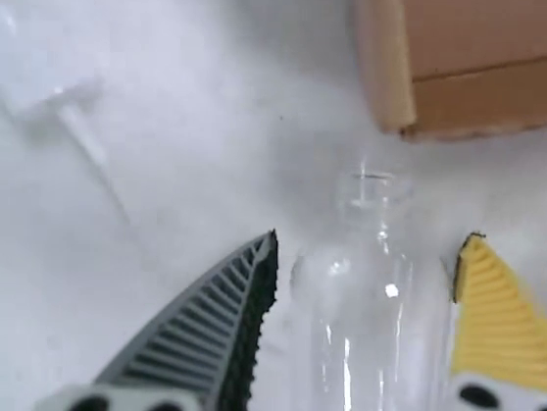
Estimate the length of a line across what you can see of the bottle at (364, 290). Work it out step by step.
True size ≈ 3.7 cm
Edge pixels: (291, 290), (415, 290)
Apparent size = 415 - 291 = 124 px
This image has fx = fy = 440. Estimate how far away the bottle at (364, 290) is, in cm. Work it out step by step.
Distance = focal length × true size / apparent size = 440 × 3.7 / 124 = 13.1 cm
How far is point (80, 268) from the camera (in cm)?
14.2
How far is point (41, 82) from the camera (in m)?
0.125
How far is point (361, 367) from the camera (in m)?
0.142
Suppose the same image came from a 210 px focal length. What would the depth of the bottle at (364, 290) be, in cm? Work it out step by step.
Distance = focal length × true size / apparent size = 210 × 3.7 / 124 = 6.3 cm
